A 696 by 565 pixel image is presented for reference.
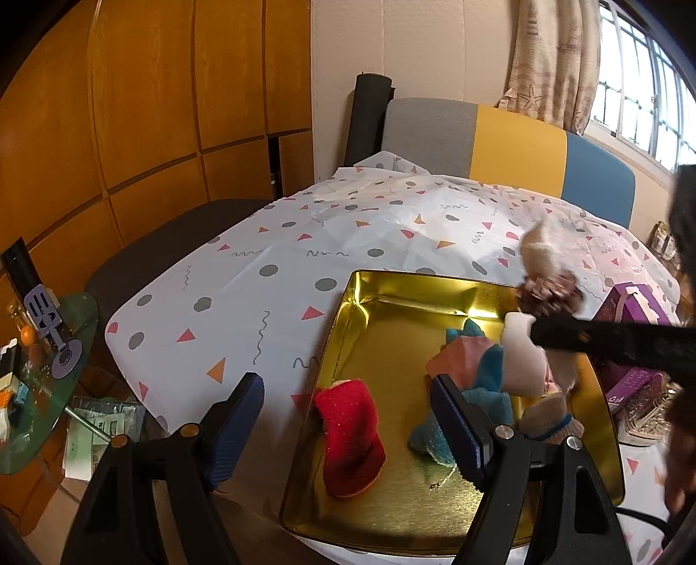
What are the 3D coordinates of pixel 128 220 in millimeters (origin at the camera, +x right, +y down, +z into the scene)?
(-672, -259, 593)

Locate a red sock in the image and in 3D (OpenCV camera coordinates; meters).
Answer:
(350, 439), at (0.004, 0.100, 0.180)

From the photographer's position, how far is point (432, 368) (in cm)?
24.6

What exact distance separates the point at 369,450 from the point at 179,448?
15.5 centimetres

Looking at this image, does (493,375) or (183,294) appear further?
(183,294)

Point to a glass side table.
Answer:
(39,374)

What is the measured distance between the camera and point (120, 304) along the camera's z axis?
368 millimetres

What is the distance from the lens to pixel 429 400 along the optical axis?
0.785 ft

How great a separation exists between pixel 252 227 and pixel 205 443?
0.576 m

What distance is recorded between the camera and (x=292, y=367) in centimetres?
27.6

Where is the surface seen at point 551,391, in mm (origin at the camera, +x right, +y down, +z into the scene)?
(210, 89, 201)

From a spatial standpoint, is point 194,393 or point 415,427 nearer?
point 415,427

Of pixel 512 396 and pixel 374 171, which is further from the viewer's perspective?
pixel 374 171

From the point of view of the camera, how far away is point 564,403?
0.518 feet

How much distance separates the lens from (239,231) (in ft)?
1.835

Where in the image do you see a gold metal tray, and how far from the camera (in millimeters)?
(383, 300), 348 millimeters

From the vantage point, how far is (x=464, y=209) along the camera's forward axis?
22.03 inches

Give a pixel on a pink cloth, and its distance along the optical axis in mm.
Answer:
[459,359], 218 mm

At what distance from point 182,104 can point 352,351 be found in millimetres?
969

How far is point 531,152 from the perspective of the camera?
705mm

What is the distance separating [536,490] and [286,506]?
0.693 ft
